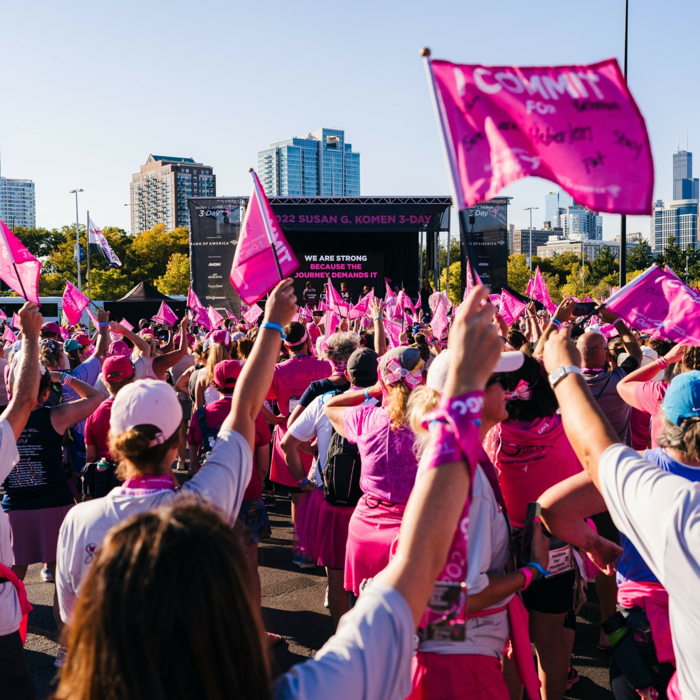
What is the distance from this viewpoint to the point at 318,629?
4672 mm

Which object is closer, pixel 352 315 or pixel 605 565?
pixel 605 565

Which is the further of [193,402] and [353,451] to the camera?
[193,402]

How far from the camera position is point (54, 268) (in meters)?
55.3

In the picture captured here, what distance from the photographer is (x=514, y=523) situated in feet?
11.2

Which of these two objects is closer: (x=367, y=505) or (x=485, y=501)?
(x=485, y=501)

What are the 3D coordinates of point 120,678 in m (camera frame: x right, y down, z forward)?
(-0.33, 0.47, 1.01)

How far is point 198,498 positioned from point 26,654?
3.77m

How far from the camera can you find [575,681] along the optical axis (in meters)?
3.92

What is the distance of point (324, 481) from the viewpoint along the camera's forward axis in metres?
4.16

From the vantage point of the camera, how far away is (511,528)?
102 inches

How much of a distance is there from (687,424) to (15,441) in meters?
2.37

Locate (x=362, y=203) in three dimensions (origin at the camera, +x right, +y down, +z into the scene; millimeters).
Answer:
(468, -5353, 25516)

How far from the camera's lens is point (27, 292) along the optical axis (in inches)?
206

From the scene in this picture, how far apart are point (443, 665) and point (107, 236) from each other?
223 feet

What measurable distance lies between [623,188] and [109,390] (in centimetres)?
357

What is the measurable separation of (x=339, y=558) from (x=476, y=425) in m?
2.94

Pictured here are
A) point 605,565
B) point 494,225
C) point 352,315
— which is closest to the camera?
point 605,565

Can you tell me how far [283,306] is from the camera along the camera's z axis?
2.23 meters

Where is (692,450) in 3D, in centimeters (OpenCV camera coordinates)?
(102, 30, 207)

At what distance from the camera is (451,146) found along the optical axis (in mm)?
2111

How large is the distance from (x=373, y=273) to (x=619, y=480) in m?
25.5

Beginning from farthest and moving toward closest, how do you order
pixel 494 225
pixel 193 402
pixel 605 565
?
pixel 494 225 → pixel 193 402 → pixel 605 565
